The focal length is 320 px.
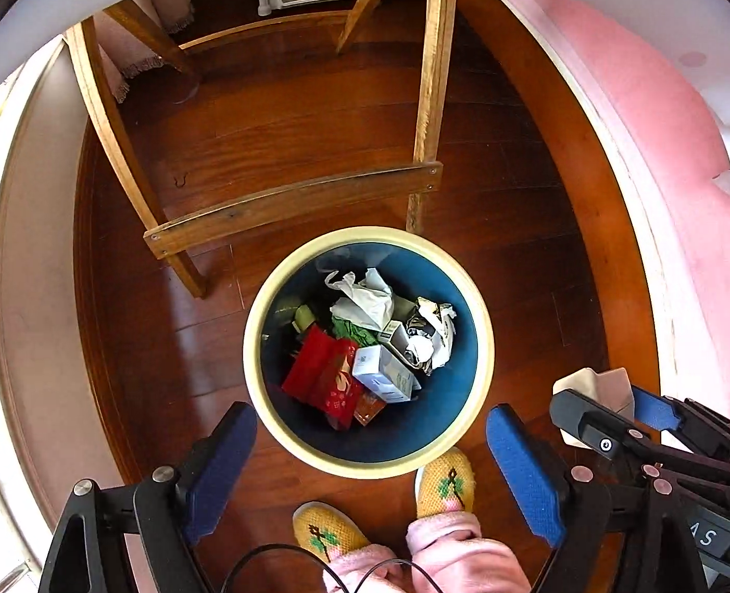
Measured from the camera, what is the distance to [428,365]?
1.083 feet

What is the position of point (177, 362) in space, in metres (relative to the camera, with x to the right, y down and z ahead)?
(-0.324, 0.107, 0.475)

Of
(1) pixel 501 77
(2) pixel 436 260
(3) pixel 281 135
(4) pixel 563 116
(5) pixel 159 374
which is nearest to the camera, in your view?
(2) pixel 436 260

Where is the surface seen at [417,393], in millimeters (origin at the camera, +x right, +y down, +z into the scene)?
(67, 123, 391)

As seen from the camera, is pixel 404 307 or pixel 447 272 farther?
pixel 404 307

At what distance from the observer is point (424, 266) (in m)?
0.326

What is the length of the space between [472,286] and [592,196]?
0.304 metres

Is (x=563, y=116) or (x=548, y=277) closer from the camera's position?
(x=563, y=116)

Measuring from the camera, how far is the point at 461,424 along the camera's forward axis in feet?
0.918

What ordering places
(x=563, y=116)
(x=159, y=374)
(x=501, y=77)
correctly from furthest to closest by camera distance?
(x=501, y=77) > (x=159, y=374) > (x=563, y=116)

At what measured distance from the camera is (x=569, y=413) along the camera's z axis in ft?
0.370

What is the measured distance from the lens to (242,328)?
50.0cm

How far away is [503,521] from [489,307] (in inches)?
17.91

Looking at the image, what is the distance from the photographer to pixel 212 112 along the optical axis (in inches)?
21.09

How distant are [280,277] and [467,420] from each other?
21.8 centimetres

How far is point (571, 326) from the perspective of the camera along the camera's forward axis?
0.578m

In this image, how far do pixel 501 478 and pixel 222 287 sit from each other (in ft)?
2.069

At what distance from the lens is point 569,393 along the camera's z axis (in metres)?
0.115

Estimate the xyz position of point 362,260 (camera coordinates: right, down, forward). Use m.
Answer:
(-0.003, -0.041, 0.367)

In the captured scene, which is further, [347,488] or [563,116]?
[347,488]

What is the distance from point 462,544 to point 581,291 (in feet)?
1.854

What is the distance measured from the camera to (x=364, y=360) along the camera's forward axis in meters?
0.347

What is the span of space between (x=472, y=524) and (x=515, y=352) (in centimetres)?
32.3
